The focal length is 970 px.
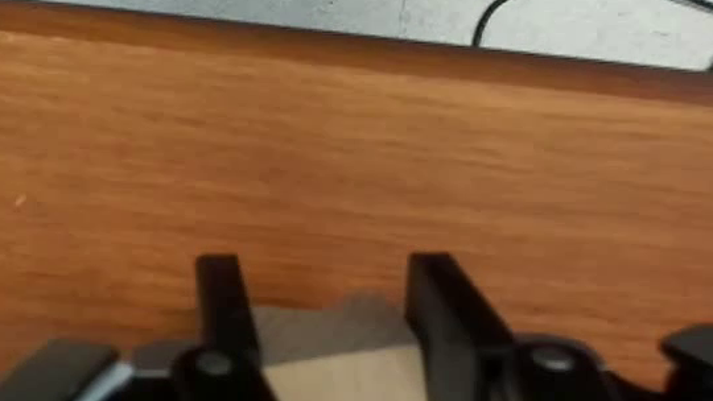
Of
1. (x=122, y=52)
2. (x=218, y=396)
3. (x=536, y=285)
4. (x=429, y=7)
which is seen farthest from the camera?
(x=429, y=7)

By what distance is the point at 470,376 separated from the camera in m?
0.143

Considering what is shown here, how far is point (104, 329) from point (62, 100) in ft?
0.162

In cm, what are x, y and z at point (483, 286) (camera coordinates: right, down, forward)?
(2.6, 1.9, 21.5)

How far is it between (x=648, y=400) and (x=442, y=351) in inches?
1.20

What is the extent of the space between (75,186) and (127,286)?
0.079 feet

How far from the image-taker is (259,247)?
0.205 metres

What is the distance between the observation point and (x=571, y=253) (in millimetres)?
217

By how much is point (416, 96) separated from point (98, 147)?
0.067 m

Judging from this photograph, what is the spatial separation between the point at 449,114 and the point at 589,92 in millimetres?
30

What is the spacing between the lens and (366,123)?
207 millimetres

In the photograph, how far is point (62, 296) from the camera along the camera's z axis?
0.650 feet

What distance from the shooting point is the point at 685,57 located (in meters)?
1.036

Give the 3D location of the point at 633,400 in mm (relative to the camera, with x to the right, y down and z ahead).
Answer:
(36, 27, 138)

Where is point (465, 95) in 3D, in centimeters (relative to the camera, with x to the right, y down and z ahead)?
(2.2, -2.2, 21.0)

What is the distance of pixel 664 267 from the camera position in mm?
221

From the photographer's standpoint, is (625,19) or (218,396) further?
(625,19)

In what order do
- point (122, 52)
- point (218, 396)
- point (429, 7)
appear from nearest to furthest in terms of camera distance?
point (218, 396) < point (122, 52) < point (429, 7)

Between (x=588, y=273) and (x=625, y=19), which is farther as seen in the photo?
(x=625, y=19)

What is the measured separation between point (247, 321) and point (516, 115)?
95 millimetres

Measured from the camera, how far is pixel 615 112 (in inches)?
8.51

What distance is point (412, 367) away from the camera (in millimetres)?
163

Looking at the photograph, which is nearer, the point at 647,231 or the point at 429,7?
the point at 647,231
